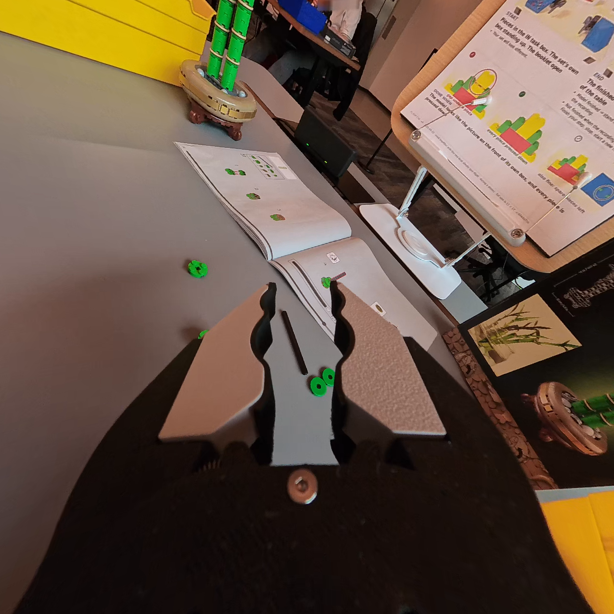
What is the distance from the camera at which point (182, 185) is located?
278 mm

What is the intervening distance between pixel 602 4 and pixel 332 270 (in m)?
0.412

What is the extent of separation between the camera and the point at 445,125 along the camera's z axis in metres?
0.356

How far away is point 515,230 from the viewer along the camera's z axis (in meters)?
0.319

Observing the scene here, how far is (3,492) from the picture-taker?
0.112 metres

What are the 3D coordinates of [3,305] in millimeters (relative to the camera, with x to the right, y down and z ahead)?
(-174, -1, 148)

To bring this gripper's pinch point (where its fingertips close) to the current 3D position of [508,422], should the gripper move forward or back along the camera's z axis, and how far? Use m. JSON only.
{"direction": "forward", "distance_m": 0.144}

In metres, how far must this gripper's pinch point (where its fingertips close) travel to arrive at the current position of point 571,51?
0.441

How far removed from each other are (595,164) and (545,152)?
0.051 meters

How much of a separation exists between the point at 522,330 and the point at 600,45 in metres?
0.328

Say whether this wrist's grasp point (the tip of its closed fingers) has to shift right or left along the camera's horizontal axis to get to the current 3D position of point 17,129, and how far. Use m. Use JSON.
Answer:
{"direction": "left", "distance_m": 0.242}

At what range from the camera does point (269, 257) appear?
0.911 feet

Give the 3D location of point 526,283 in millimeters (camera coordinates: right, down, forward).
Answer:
(2238, -240, 2626)

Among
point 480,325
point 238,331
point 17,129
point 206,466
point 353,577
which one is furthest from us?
point 480,325

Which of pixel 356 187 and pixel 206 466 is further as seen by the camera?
pixel 356 187

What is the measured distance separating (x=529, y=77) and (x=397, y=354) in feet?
1.470

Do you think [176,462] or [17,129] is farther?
[17,129]

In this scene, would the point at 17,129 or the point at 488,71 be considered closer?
the point at 17,129

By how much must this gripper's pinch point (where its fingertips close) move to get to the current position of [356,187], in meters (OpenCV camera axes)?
(0.105, -0.235, 0.383)

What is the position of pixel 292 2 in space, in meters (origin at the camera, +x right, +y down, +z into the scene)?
(-0.091, -1.911, 1.615)

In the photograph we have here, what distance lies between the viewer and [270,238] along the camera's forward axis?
28.3 cm

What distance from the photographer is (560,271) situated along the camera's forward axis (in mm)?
271

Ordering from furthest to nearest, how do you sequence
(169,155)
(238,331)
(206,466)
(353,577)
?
(169,155)
(238,331)
(206,466)
(353,577)

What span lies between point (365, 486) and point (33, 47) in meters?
0.503

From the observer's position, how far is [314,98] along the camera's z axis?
3.641 meters

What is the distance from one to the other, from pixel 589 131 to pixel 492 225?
0.429ft

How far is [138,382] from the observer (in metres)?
0.160
